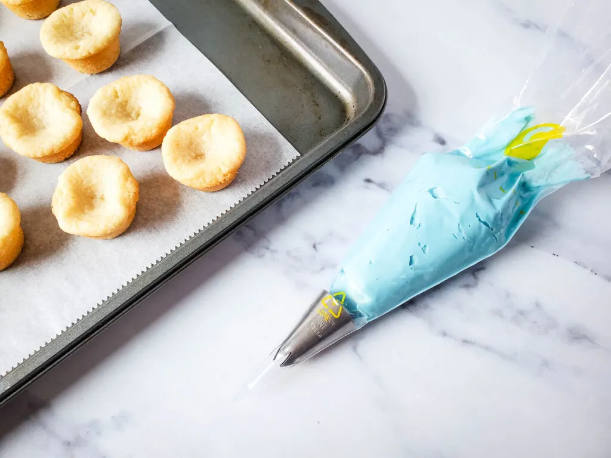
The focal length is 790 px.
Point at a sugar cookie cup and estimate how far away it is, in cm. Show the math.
Pixel: (132, 111)
Edge pixels: (86, 113), (173, 110)
Size in the image = √((173 - 86)² + (113 - 110)²) = 87 px
Actual size ≈ 4.6 cm
Distance = focal length × actual size / size in the image = 790 × 4.6 / 87 = 41.8 cm
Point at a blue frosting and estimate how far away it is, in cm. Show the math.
Pixel: (451, 217)
Edge pixels: (345, 302), (561, 138)
Size in the image = √((561 - 345)² + (302 - 138)²) = 271 px
Actual size ≈ 13.3 cm
Distance = focal length × actual size / size in the image = 790 × 13.3 / 271 = 38.8 cm
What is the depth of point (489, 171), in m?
0.380
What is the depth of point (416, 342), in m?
0.405
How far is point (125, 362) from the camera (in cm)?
39.6
